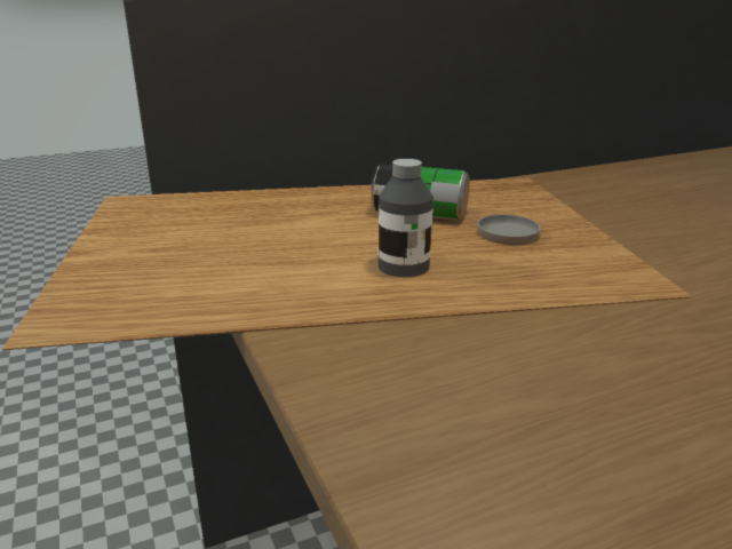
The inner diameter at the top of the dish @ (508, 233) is 2.9 inches.
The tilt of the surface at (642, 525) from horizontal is 0 degrees.
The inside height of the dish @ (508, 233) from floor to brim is 0.4 inches.
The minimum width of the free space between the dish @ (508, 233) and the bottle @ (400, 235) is 4.0 inches.
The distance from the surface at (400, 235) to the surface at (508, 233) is 7.6 inches.
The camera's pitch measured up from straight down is 65 degrees.
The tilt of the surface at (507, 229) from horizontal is 5 degrees.
